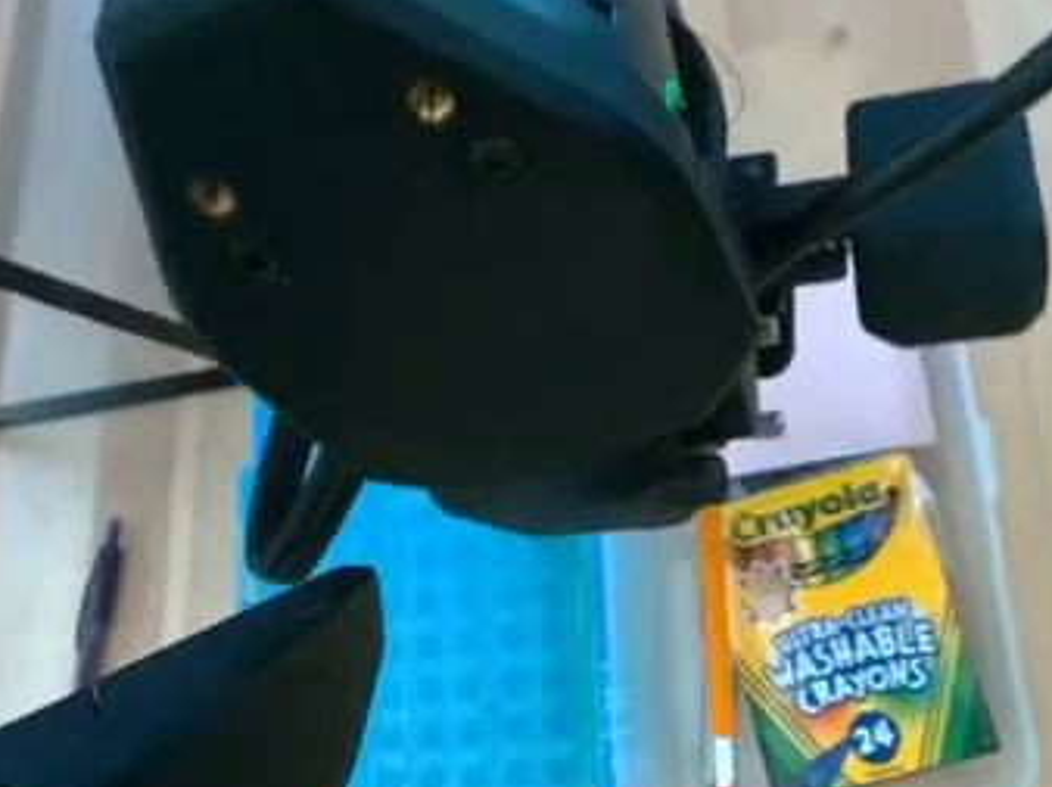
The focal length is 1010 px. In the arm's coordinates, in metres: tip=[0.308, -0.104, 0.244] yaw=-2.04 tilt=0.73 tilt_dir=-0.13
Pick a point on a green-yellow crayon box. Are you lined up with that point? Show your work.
Green-yellow crayon box: at (851, 651)
Spot straight below the gripper: (893, 745)
Offset right in the image ≈ -0.011 m
Offset up in the image ≈ 0.028 m
Image right, in the arm's axes = (cos(yaw), sin(yaw)) = (cos(-2.04), sin(-2.04)) = (-0.452, -0.892)
Image up, in the arm's axes = (-sin(yaw), cos(yaw)) = (0.892, -0.452)
Move = offset right × image right + offset up × image up = -0.011 × (-0.452, -0.892) + 0.028 × (0.892, -0.452) = (0.030, -0.003) m
New position = tip + move = (0.308, -0.104) + (0.030, -0.003) = (0.338, -0.107) m
Length of the move = √(0.030² + (-0.003)²) = 0.030 m
Lined up (within 0.02 m)? 0.030 ≥ 0.02, so no
